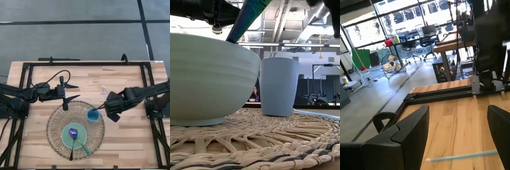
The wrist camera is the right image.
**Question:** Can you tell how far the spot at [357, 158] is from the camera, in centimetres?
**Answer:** about 3.8 cm

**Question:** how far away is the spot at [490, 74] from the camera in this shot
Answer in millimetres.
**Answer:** about 552 mm

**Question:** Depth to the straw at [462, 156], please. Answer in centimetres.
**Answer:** about 37.4 cm

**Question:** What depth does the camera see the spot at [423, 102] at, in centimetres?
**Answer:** about 70.0 cm

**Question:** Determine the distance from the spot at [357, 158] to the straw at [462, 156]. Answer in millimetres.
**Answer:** about 389 mm

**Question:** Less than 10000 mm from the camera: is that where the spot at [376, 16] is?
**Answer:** yes

